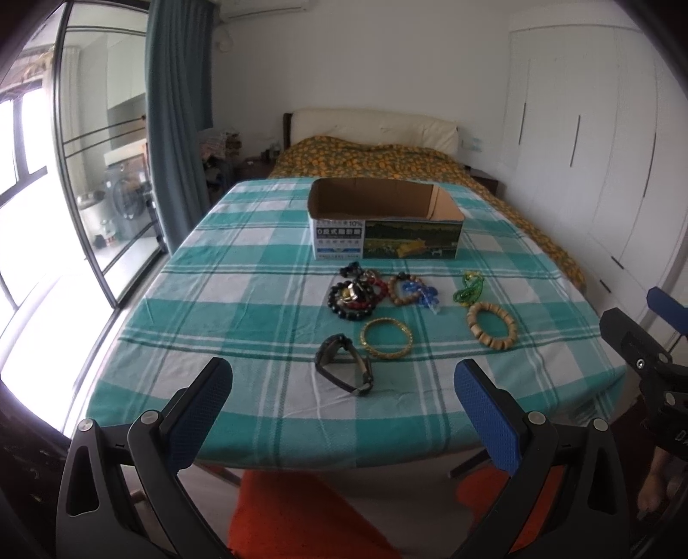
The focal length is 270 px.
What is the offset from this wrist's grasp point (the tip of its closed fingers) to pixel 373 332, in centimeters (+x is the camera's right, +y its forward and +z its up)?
(4.3, 21.6, -2.8)

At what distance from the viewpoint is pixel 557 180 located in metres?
1.61

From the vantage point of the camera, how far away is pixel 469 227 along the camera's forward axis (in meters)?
0.62

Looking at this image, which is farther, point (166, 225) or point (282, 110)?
point (282, 110)

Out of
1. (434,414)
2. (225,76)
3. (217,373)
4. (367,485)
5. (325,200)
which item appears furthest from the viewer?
(225,76)

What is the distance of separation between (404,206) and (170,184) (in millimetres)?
1723

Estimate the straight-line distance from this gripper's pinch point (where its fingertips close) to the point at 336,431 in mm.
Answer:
155

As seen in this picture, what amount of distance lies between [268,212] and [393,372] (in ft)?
1.69

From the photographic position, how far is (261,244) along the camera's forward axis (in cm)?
52.0

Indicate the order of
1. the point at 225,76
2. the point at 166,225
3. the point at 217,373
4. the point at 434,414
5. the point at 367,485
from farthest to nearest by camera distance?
the point at 225,76 → the point at 166,225 → the point at 367,485 → the point at 434,414 → the point at 217,373

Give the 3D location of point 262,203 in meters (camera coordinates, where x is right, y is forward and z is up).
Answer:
(-0.221, 0.695, 0.228)

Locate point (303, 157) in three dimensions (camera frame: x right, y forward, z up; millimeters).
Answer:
(-327, 2069, 1084)

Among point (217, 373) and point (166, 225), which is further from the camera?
point (166, 225)

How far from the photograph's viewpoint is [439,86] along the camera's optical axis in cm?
200.7

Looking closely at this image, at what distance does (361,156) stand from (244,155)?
1274 millimetres

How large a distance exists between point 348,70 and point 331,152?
0.95m

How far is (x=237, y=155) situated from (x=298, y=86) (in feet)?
3.04

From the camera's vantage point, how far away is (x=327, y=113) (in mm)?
2122

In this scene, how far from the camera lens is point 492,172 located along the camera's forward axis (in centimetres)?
256.8

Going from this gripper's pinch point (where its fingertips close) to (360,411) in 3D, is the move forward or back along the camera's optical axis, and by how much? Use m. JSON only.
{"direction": "forward", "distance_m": 0.125}

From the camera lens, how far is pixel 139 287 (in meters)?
1.56

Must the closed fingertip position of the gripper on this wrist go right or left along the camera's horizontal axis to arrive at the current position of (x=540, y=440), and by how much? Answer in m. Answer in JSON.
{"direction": "right", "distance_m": 0.060}

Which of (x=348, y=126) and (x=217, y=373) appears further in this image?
(x=348, y=126)

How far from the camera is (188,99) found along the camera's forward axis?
1374 mm

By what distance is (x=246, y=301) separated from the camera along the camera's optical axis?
38.5 cm

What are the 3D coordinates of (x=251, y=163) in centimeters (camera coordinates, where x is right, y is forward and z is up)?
(-89.4, 234.2, 120.4)

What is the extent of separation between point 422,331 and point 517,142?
2.89 metres
